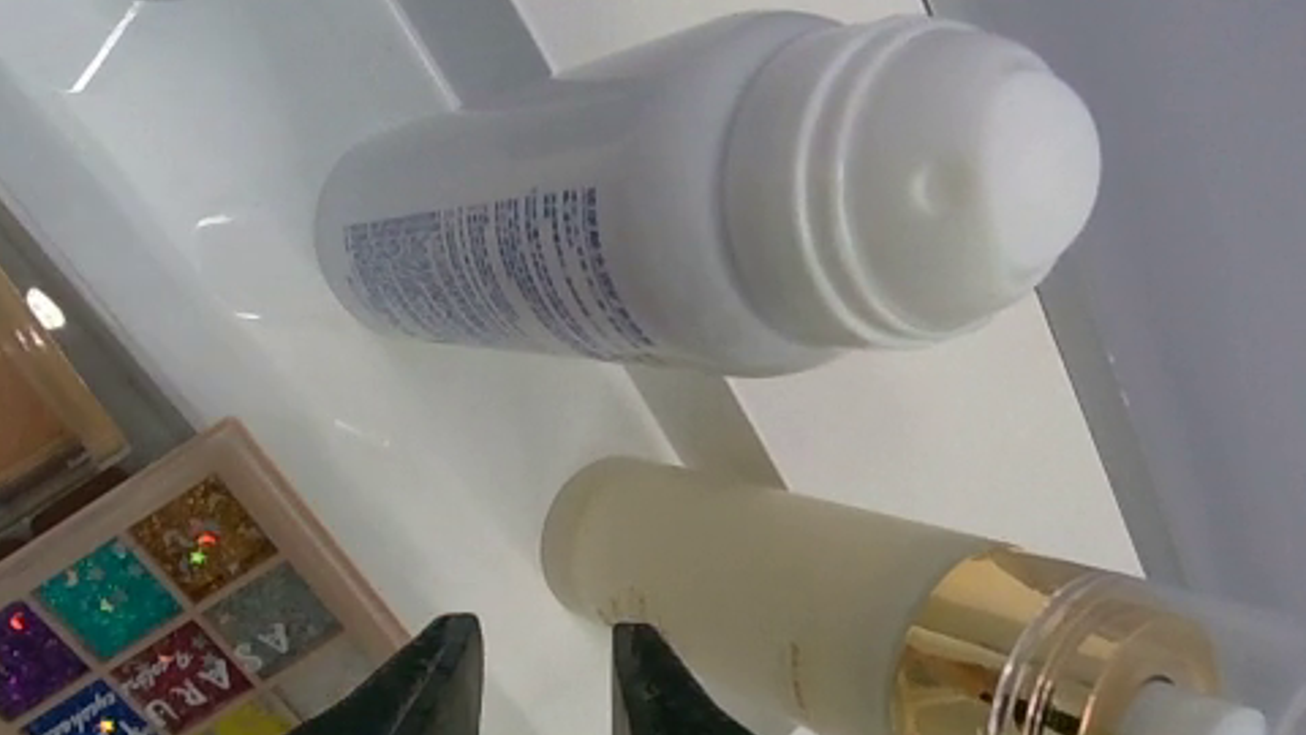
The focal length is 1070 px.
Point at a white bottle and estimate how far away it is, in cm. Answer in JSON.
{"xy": [706, 191], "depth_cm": 11.2}
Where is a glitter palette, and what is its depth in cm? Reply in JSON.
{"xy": [148, 654], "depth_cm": 18.1}
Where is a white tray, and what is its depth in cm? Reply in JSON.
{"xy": [501, 28], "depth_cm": 19.4}
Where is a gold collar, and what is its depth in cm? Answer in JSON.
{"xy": [956, 668], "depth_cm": 15.6}
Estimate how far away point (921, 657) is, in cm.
16.0
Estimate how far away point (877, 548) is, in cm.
17.9
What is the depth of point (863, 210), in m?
0.100
